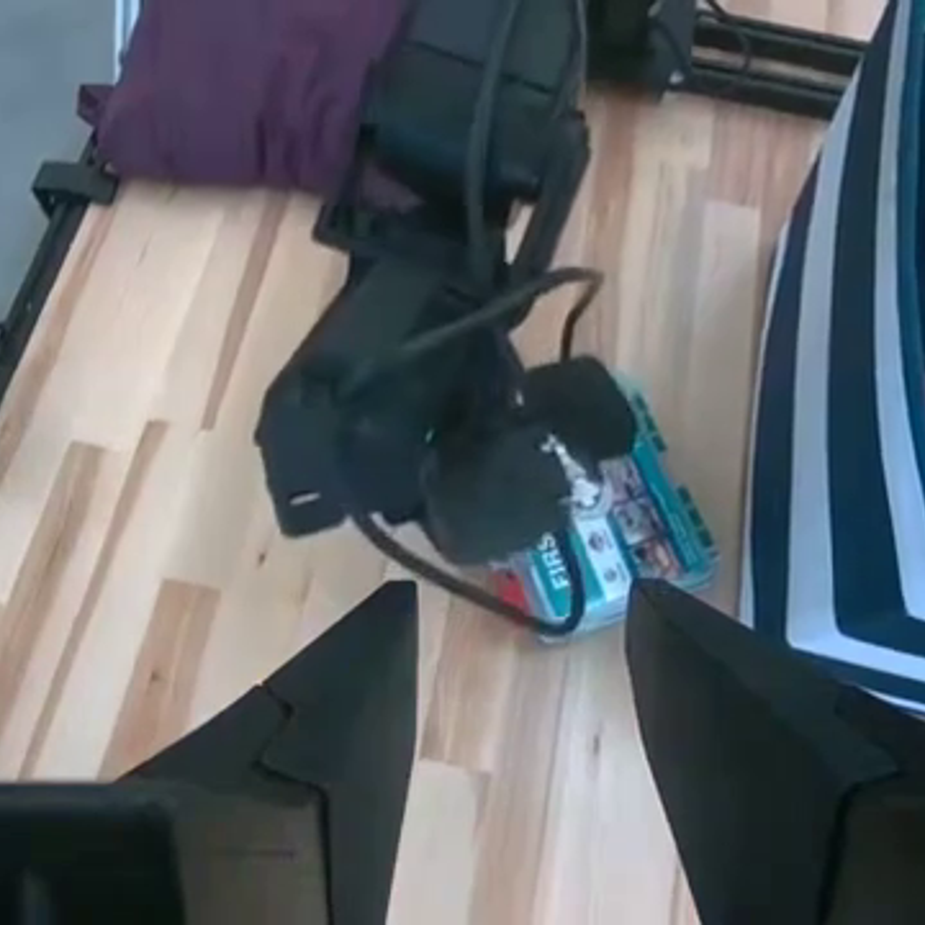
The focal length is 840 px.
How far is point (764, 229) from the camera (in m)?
0.658
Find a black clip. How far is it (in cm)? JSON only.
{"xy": [68, 181], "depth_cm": 61.5}
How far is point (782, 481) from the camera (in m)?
0.485
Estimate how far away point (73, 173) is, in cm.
61.8
